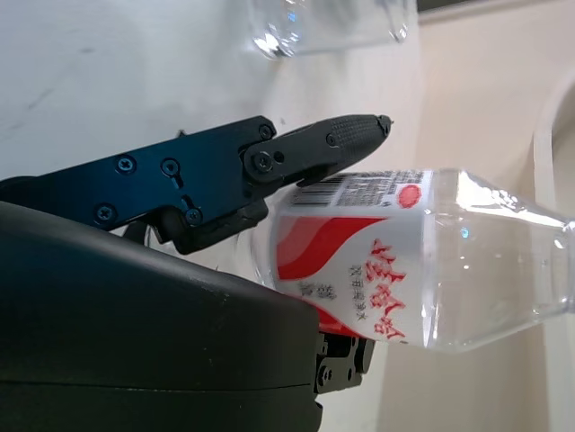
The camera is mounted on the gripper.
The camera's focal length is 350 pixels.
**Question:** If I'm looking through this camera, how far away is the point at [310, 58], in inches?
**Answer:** 11.6 in

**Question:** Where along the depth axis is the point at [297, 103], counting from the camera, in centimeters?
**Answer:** 27.8 cm

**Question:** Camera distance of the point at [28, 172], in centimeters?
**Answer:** 11.2 cm

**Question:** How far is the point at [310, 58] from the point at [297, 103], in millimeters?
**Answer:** 49 mm

